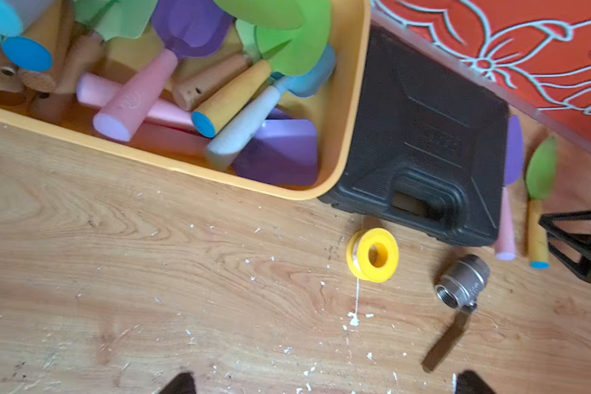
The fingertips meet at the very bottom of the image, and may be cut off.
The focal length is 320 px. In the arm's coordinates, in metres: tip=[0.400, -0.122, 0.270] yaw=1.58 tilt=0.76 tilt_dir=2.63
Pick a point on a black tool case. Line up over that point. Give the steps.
Black tool case: at (423, 175)
Where the gripper would land: (216, 303)
Gap right in the image ~ 0.203 m
Gap up in the image ~ 0.127 m
Image right, in the arm's axes = (cos(yaw), sin(yaw)) = (cos(1.58), sin(1.58)) = (-0.009, 1.000)
Image up, in the arm's axes = (-sin(yaw), cos(yaw)) = (-1.000, -0.009)
Move = gap right * image right + gap up * image up = 0.203 * (-0.009, 1.000) + 0.127 * (-1.000, -0.009) = (-0.129, 0.202) m
Target = tip + move = (0.400, -0.122) + (-0.129, 0.202) = (0.271, 0.080) m
Distance to move = sqrt((-0.129)**2 + 0.202**2) = 0.240 m
Lined up already (within 0.02 m)? 0.240 >= 0.02, so no
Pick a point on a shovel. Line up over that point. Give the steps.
Shovel: at (190, 23)
Where the gripper would land: (216, 303)
Gap right in the image ~ -0.042 m
Gap up in the image ~ 0.256 m
Image right, in the arm's axes = (cos(yaw), sin(yaw)) = (cos(1.58), sin(1.58)) = (-0.009, 1.000)
Image up, in the arm's axes = (-sin(yaw), cos(yaw)) = (-1.000, -0.009)
Move = gap right * image right + gap up * image up = -0.042 * (-0.009, 1.000) + 0.256 * (-1.000, -0.009) = (-0.256, -0.044) m
Target = tip + move = (0.400, -0.122) + (-0.256, -0.044) = (0.144, -0.166) m
Distance to move = sqrt((-0.256)**2 + (-0.044)**2) = 0.260 m
Lined up already (within 0.02 m)? 0.260 >= 0.02, so no
